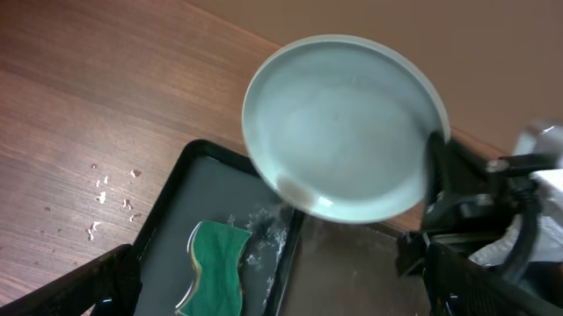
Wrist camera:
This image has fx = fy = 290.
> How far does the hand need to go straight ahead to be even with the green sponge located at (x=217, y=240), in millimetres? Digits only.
207
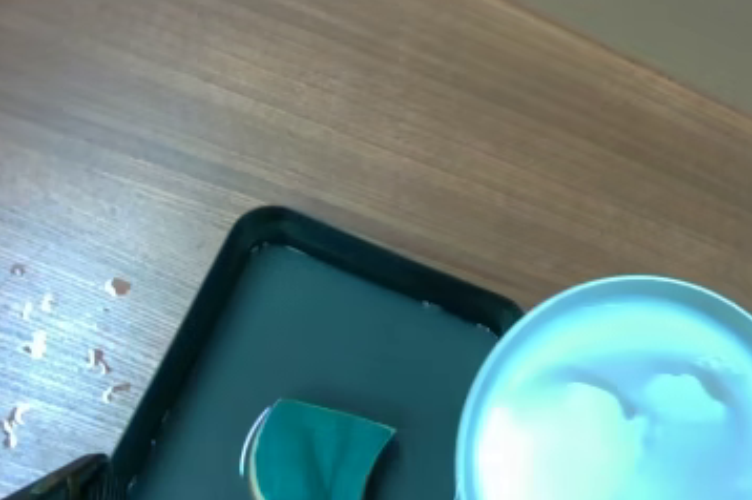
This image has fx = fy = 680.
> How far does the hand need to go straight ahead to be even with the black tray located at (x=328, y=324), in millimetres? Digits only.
281
